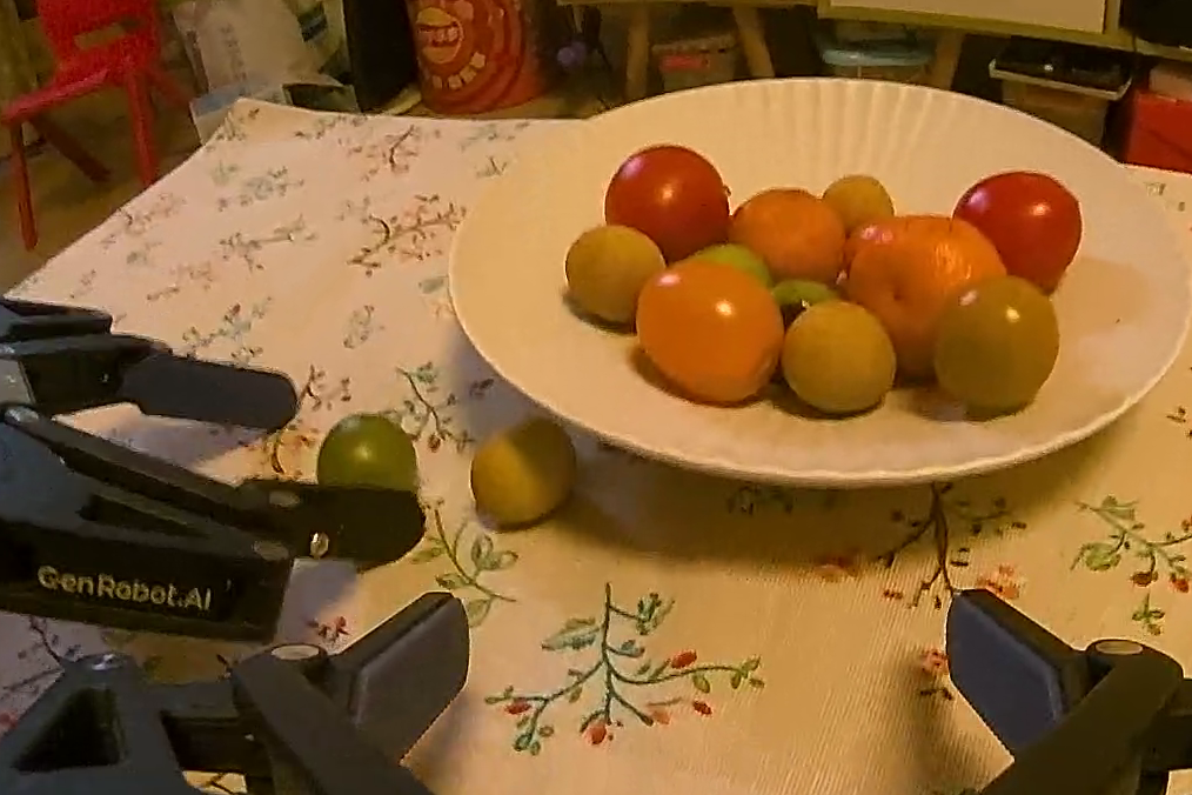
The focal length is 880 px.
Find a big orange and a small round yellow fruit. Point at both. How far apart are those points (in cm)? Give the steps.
Big orange: pixel (912, 272), depth ≈ 20.5 cm
Small round yellow fruit: pixel (611, 260), depth ≈ 22.5 cm
Difference in the image plane ≈ 7.4 cm
Depth difference = 22.5 − 20.5 = 2.0 cm
Total distance = √(difference in the image plane² + depth difference²) = √(7.4² + 2.0²) = 7.7 cm
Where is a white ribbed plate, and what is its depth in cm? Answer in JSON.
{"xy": [1122, 304], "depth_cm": 21.4}
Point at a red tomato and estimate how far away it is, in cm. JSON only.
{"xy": [1023, 213], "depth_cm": 22.0}
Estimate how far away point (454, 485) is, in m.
0.225
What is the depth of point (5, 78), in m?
1.545
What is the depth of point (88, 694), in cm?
6.9
